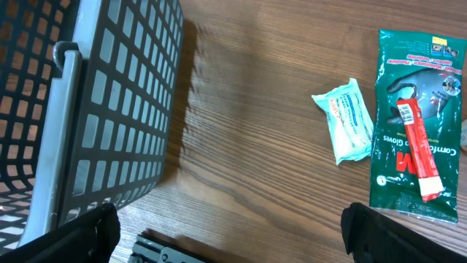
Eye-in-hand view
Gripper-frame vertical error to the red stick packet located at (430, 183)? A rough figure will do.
15 cm down
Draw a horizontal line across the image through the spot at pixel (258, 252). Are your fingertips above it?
yes
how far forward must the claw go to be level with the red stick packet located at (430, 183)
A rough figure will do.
21 cm
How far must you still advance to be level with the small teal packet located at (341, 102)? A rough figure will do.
28 cm
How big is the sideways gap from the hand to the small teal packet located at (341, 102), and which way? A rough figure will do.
16 cm right
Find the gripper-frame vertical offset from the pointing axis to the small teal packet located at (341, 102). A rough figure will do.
5 cm down
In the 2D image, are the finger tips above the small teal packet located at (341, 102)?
no
